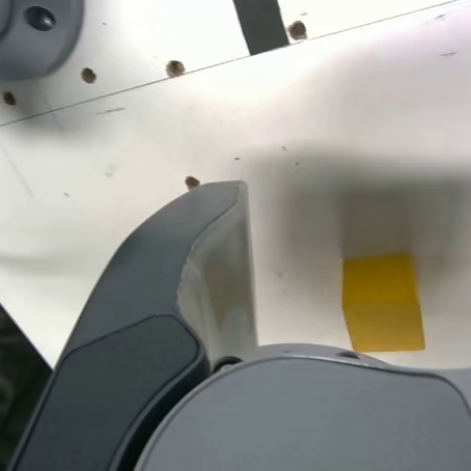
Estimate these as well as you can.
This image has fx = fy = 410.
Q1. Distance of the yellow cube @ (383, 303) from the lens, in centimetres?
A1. That's 21.9 centimetres.

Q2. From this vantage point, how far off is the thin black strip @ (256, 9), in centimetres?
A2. That's 18.5 centimetres.

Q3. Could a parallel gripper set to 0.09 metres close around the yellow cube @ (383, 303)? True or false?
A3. True

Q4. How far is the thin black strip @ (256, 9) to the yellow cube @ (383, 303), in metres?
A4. Somewhere around 0.161 metres.

